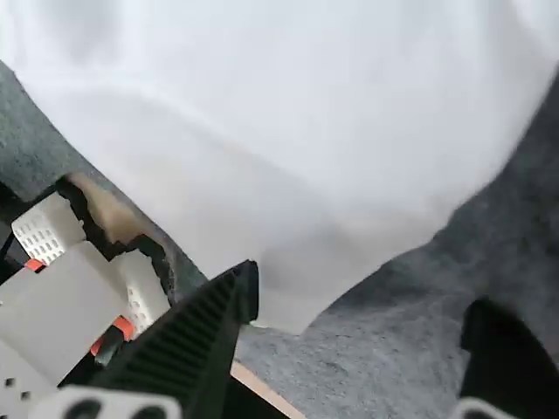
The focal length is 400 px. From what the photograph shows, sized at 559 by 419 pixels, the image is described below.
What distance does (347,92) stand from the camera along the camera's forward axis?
10.8cm

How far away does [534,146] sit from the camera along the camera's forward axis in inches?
3.80

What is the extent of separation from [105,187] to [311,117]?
0.435 ft

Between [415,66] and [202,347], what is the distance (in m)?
0.085

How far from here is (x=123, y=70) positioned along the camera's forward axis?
5.39 inches

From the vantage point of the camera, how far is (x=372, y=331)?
0.162m

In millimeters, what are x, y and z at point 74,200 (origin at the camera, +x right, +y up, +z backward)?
(-113, 3, -225)

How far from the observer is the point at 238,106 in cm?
12.6

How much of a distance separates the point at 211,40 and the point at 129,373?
9.1cm

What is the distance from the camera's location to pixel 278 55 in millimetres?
111

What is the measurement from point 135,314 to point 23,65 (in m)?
0.140

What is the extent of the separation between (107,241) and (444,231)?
0.629 feet

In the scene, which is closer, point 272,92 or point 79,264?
point 272,92

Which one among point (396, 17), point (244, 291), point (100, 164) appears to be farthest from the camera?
point (100, 164)

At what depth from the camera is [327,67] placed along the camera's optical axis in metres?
0.107

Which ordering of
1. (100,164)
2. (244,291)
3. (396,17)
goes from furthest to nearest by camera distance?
1. (100,164)
2. (244,291)
3. (396,17)

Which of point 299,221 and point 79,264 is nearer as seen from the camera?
point 299,221

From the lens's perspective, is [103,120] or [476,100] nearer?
[476,100]

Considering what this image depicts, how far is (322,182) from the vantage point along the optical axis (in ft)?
0.423

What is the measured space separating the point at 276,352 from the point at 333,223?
0.320 ft

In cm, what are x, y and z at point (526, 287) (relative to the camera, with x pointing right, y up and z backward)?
(7.6, -2.5, -12.0)

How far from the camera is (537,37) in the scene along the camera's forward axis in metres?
0.084

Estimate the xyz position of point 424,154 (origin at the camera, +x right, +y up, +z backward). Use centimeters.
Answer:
(4.1, 1.4, -10.9)
